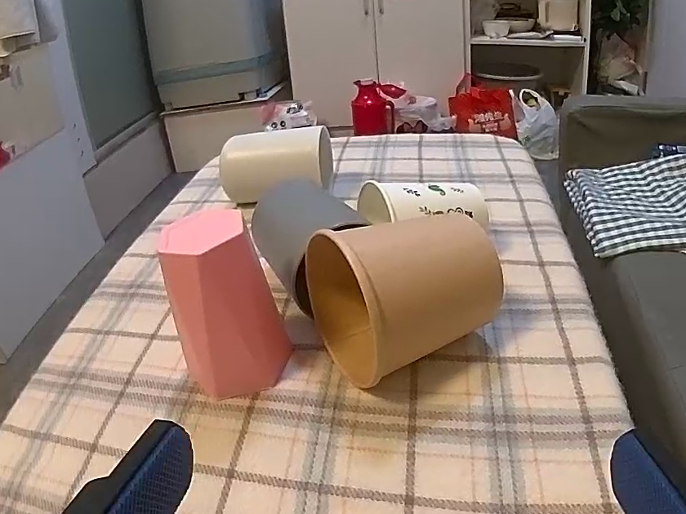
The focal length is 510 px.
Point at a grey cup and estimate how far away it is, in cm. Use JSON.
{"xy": [292, 210], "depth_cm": 33.2}
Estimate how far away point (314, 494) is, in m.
0.226
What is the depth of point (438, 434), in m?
0.254
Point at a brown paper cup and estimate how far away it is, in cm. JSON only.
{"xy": [393, 291], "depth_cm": 24.5}
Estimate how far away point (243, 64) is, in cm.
174.4
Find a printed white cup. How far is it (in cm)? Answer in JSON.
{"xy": [384, 203], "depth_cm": 33.2}
